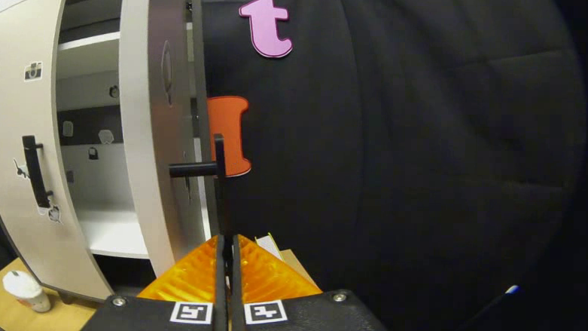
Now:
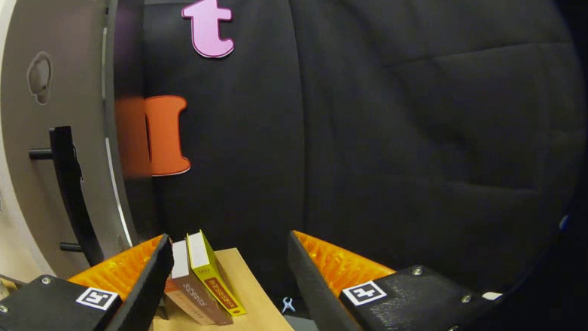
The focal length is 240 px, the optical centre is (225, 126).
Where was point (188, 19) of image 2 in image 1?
[246, 18]
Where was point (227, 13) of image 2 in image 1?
[284, 13]
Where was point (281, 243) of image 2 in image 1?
[337, 244]
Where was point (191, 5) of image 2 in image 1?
[248, 4]
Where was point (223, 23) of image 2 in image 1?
[280, 23]
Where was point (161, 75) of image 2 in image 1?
[221, 75]
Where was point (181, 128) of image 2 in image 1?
[242, 129]
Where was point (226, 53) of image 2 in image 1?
[286, 53]
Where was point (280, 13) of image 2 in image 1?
[333, 13]
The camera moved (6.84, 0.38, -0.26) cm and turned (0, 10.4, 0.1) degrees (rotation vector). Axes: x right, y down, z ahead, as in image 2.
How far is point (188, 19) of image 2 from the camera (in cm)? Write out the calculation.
Match in image 1: (246, 18)
Lens distortion: too large to triangulate
Depth by eye ≈ 86.9 cm
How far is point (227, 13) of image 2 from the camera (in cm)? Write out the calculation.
Match in image 1: (284, 13)
Lens distortion: too large to triangulate
Depth by eye ≈ 90.8 cm
